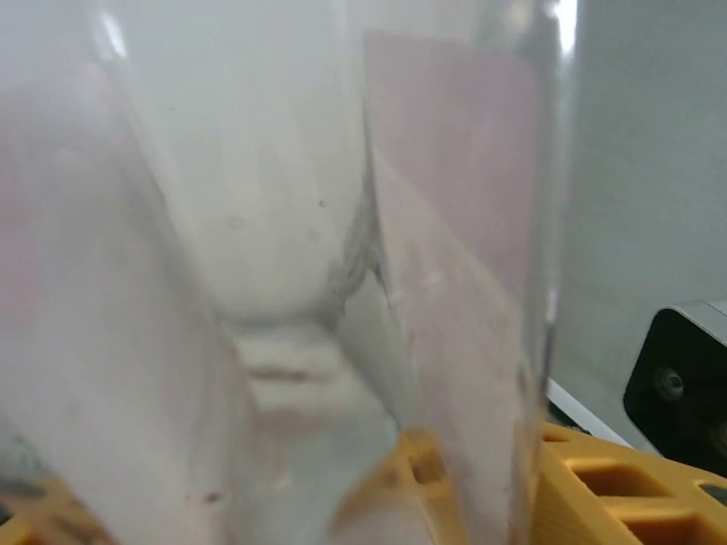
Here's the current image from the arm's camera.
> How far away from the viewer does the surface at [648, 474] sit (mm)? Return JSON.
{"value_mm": 66}
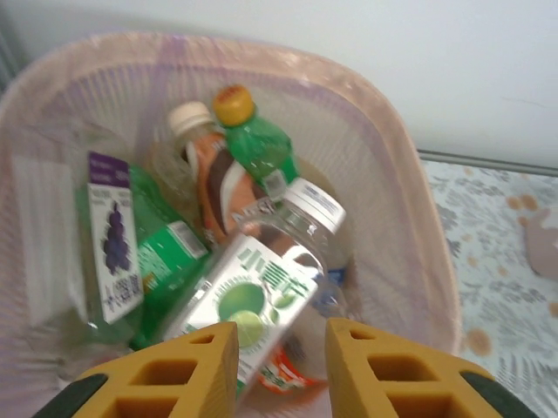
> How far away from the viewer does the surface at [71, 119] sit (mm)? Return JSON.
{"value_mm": 212}
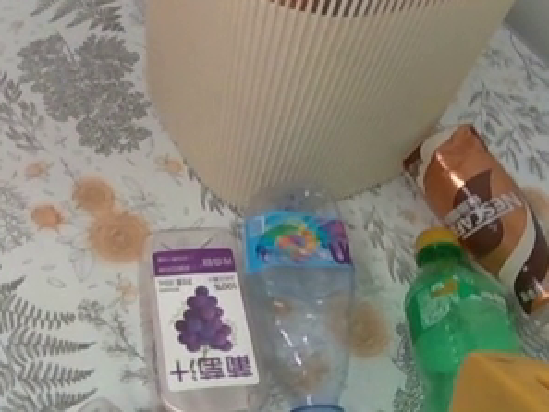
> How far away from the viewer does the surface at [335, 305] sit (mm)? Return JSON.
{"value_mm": 482}
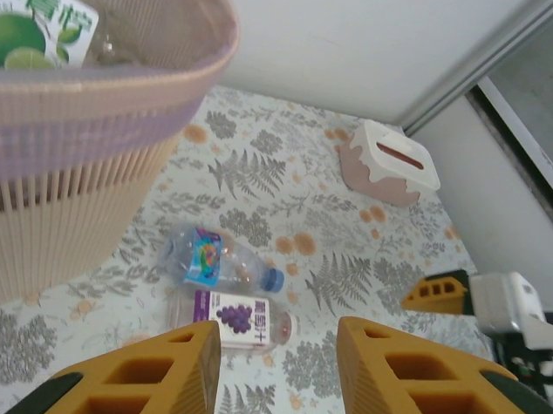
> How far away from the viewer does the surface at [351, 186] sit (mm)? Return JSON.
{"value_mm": 683}
